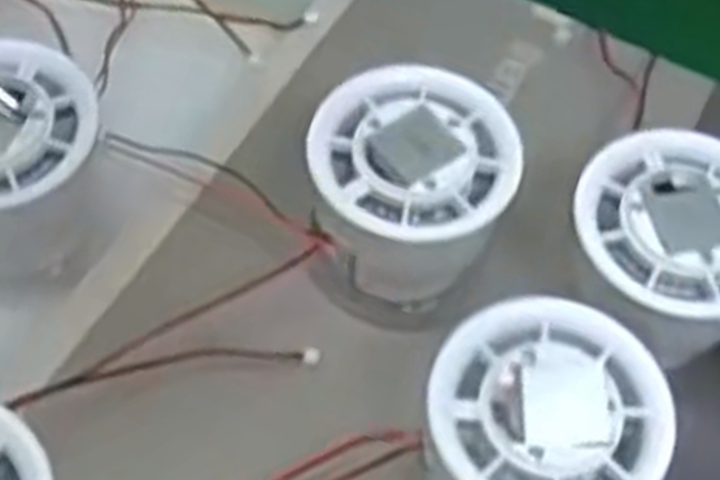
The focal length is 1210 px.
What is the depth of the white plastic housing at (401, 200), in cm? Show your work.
Edge pixels: (413, 64), (413, 307)
Actual span: about 7.0 cm
Span in pixels = 307 - 64 = 243 px
Distance = focal length * actual span / span in pixels = 1210 * 7.0 / 243 = 34.9 cm
